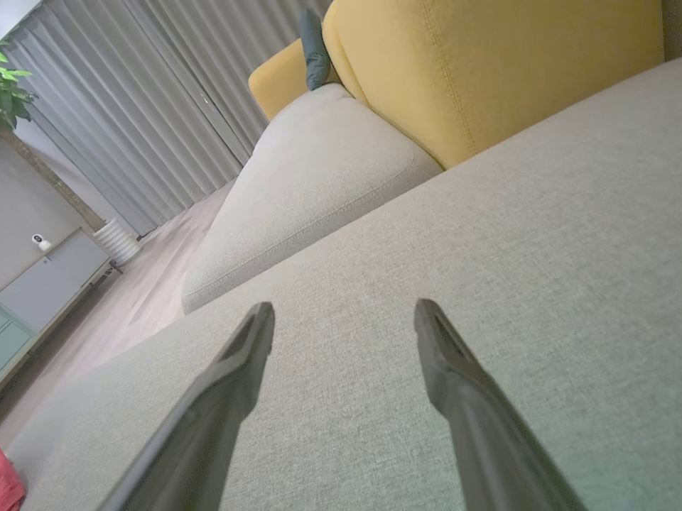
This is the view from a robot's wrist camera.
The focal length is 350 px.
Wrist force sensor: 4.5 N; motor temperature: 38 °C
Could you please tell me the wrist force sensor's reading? 4.5 N
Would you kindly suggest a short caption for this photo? Tilted view across a living-room sofa
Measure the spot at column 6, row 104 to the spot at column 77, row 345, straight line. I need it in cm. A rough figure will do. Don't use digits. Two hundred seven centimetres.
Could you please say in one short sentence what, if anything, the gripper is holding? The gripper is not holding anything between its fingers.
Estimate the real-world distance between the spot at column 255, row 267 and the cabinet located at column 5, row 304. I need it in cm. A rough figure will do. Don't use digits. Two hundred thirty-five centimetres.
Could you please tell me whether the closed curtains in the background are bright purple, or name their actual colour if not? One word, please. Grey
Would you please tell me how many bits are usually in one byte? Eight bits
